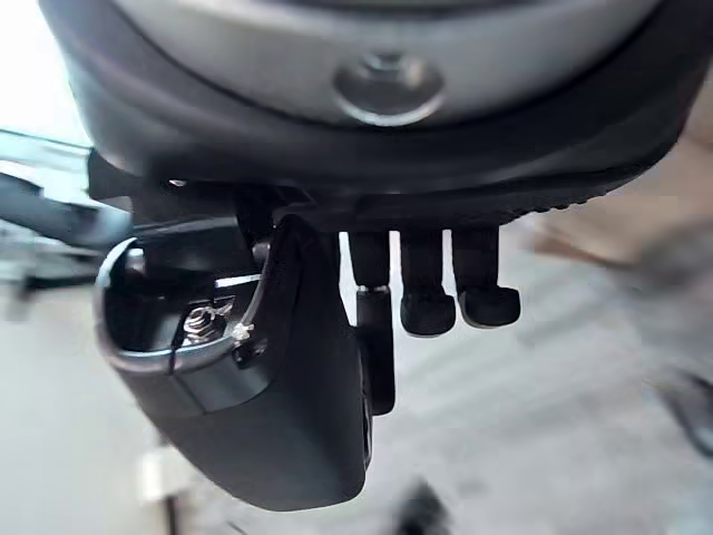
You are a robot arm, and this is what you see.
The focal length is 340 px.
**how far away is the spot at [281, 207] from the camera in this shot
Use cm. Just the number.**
6.7

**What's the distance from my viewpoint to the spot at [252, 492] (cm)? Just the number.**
6.9

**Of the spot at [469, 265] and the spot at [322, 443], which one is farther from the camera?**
spot at [469, 265]

